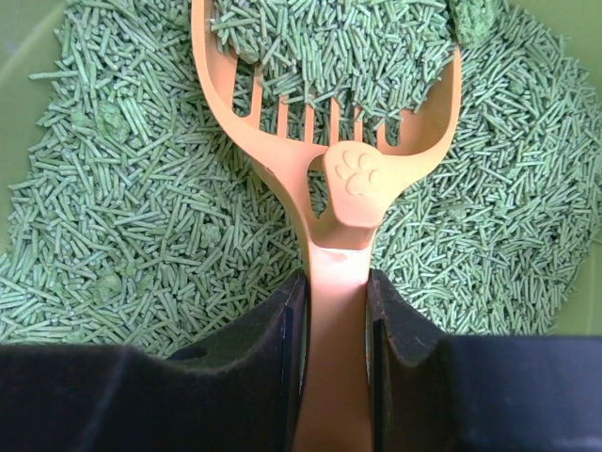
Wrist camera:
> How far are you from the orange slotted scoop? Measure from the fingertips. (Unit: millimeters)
45 millimetres
